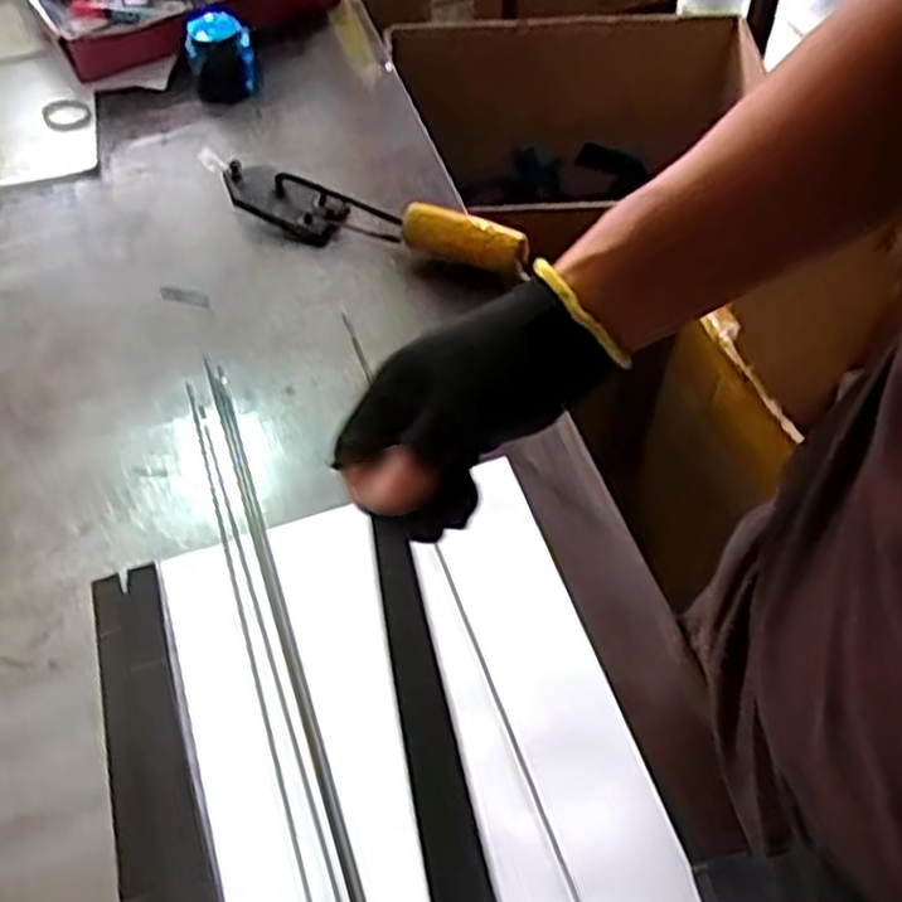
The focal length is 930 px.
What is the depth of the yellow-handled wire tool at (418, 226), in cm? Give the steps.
Edges: (228, 191), (529, 261)
Actual size parallel to the image plane ≈ 25.6 cm
Apparent size = sqrt((529 - 228)^2 + (261 - 191)^2) = 309 px
Distance = focal length * actual size / apparent size = 930 * 25.6 / 309 = 77.0 cm
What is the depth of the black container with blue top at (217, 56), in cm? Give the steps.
Edges: (221, 9), (221, 103)
Actual size parallel to the image plane ≈ 9.3 cm
Apparent size = 103 - 9 = 94 px
Distance = focal length * actual size / apparent size = 930 * 9.3 / 94 = 92.0 cm
